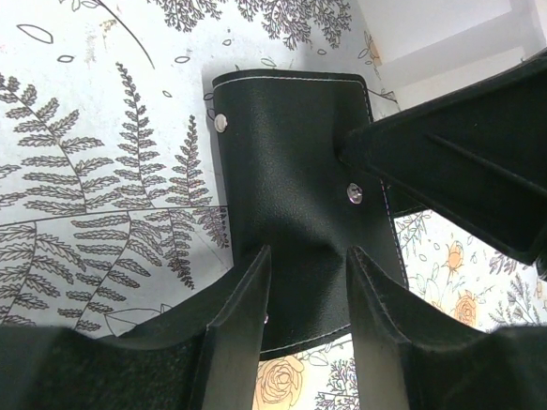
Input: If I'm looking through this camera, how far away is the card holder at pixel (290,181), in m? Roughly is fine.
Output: 0.15 m or so.
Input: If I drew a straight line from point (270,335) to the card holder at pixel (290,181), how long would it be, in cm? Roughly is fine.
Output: It comes to 6 cm.
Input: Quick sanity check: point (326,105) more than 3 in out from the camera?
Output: Yes
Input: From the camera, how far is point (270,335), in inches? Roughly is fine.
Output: Roughly 6 in.
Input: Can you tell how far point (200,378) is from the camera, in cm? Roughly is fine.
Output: The camera is 6 cm from point (200,378).
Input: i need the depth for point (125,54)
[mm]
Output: Roughly 136 mm.
